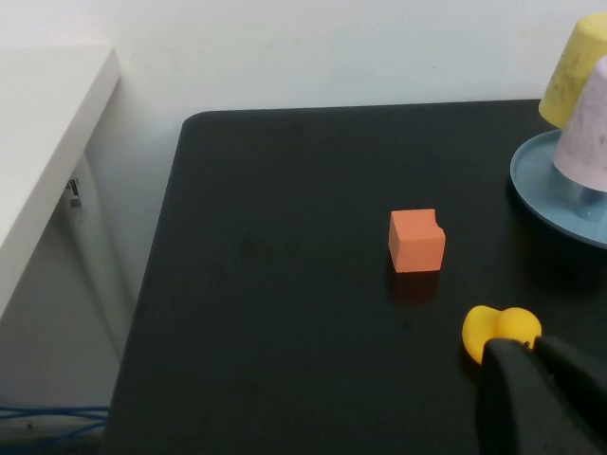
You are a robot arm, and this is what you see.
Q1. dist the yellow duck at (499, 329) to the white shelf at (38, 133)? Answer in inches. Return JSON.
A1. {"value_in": 15.9}

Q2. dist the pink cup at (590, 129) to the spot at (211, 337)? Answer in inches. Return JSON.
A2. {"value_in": 12.7}

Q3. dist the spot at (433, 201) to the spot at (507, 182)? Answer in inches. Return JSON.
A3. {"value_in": 3.2}

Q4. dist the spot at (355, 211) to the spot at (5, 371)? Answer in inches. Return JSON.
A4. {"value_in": 27.0}

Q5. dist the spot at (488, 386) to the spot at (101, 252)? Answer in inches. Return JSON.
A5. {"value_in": 25.1}

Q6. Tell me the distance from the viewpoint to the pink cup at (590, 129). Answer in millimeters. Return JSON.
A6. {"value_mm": 439}

